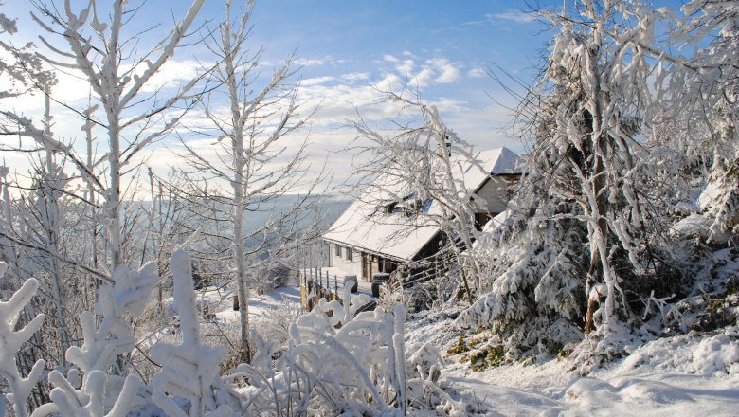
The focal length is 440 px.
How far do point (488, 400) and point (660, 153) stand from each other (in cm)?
476

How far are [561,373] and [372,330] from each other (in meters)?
4.58

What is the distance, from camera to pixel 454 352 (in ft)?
27.9

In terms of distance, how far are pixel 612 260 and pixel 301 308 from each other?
13.6 metres

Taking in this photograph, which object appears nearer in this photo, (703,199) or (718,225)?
(718,225)

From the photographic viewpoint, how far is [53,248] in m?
6.09

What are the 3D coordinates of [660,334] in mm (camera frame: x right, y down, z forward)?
(3965, 1708, 6008)

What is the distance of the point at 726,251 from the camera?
685 centimetres

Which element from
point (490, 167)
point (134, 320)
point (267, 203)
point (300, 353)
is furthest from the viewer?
point (490, 167)

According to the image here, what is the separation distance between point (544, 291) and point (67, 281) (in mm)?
8998

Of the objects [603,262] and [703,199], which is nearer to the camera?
[603,262]

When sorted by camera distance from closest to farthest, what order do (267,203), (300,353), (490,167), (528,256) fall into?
(300,353) → (528,256) → (267,203) → (490,167)

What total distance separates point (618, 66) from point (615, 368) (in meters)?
3.69

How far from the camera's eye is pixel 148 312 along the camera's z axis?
12.6 meters

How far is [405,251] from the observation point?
18.9m

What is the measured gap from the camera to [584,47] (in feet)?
20.2

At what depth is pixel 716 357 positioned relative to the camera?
183 inches

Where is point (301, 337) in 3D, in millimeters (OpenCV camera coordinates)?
(-411, 786, 2682)

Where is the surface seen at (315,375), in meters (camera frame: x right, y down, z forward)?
(-0.29, 0.92, 2.42)

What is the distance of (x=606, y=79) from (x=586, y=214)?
1998mm

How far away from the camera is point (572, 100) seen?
7.00 meters

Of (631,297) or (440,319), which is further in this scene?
(440,319)

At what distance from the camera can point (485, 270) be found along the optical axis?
33.3ft
